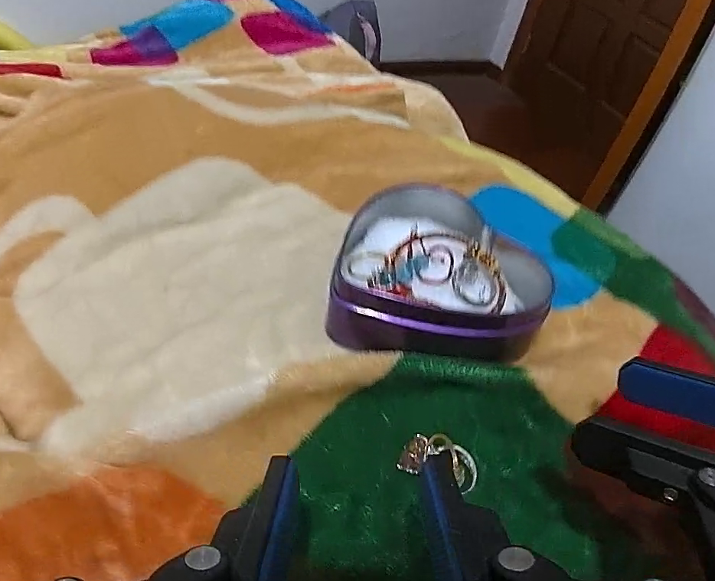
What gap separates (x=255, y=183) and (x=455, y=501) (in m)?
0.227

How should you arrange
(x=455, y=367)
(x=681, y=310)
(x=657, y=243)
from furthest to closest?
(x=657, y=243)
(x=681, y=310)
(x=455, y=367)

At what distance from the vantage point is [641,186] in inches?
42.12

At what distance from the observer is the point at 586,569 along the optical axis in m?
0.138

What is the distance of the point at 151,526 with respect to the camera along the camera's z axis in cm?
13.4

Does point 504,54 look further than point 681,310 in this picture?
Yes

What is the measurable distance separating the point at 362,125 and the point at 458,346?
0.218m

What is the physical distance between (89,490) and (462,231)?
0.206 metres

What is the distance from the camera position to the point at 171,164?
25.8 centimetres

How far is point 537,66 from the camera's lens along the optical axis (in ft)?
5.984

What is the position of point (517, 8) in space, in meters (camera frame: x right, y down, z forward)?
(0.703, -1.303, 1.769)

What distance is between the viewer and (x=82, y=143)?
24.6 centimetres

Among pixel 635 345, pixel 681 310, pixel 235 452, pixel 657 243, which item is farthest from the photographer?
pixel 657 243

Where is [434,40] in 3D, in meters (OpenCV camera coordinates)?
(0.316, -1.064, 1.775)

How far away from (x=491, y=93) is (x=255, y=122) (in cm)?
193.3

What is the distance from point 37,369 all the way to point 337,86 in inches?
17.39

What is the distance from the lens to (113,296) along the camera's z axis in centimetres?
20.3

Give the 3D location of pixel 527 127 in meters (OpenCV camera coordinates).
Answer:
(0.682, -0.682, 1.760)

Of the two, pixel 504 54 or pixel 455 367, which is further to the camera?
pixel 504 54

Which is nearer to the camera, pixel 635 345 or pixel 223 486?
pixel 223 486

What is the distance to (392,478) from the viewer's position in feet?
0.526

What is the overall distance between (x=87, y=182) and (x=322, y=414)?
19.1 cm

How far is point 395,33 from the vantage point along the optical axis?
5.398 feet
